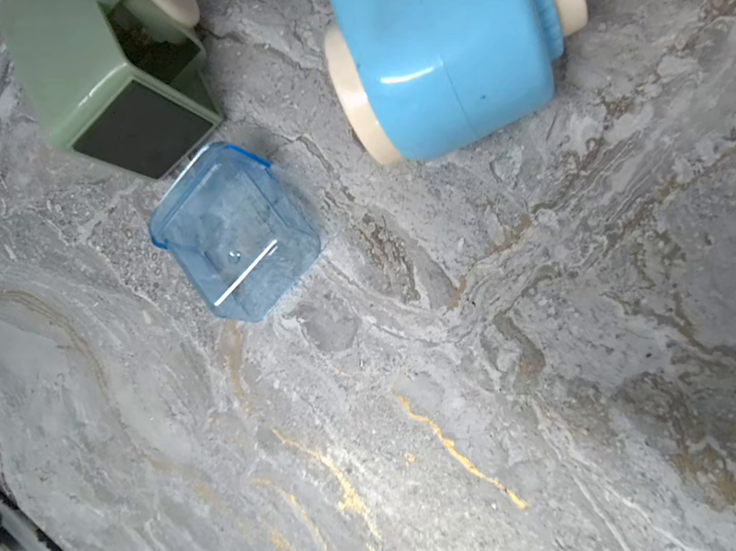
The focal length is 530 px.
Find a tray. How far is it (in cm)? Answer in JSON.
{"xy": [237, 233], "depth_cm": 24.3}
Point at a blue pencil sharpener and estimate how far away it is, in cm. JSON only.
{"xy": [439, 15], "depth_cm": 15.6}
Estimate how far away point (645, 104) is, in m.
0.19
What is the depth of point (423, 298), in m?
0.21
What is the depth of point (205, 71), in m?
0.25
